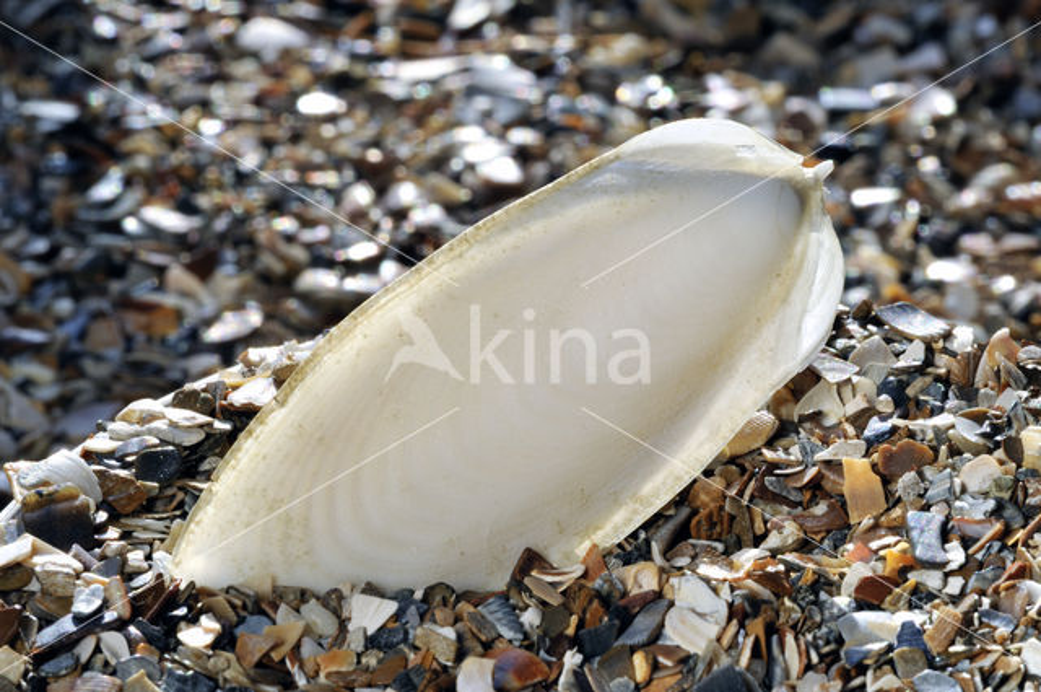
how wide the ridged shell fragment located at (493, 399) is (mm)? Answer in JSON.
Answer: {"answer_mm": 27}
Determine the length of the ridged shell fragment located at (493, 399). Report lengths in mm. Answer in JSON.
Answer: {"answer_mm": 60}
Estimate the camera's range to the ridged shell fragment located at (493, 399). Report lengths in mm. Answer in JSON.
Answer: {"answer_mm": 176}
